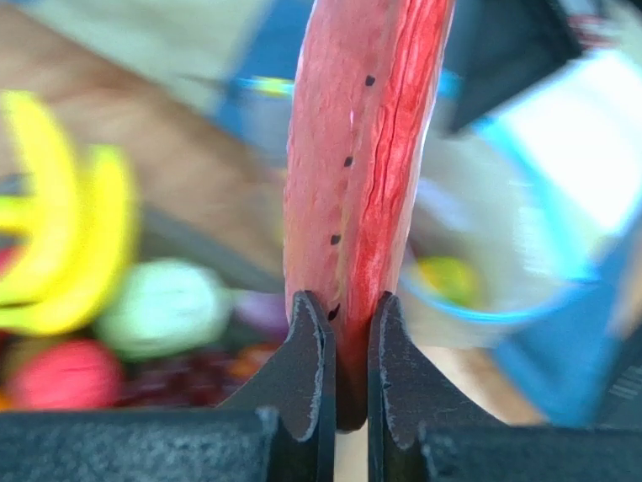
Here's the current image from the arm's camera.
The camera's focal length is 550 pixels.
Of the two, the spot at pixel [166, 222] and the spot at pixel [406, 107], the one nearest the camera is the spot at pixel [406, 107].
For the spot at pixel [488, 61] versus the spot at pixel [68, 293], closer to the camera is the spot at pixel [488, 61].
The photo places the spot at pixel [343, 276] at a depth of 12.4 centimetres.
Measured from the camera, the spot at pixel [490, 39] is 29.8 centimetres away.
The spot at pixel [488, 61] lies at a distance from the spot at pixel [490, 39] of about 1.2 centimetres.
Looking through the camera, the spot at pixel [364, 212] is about 11.9 centimetres away.
